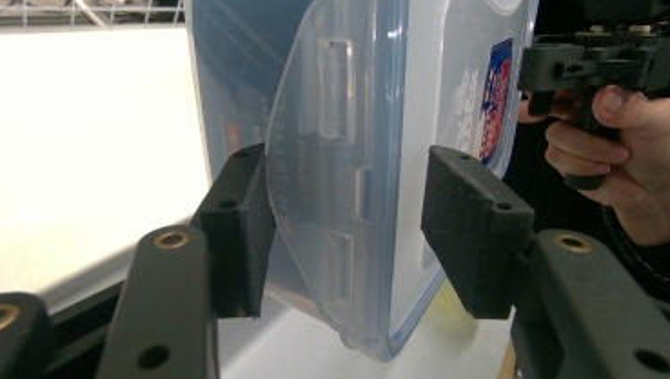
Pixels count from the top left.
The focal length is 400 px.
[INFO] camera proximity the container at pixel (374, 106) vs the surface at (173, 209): The container at pixel (374, 106)
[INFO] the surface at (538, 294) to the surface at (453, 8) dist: 4 inches
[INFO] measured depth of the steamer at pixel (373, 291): Steamer not visible
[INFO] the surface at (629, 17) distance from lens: 10 inches
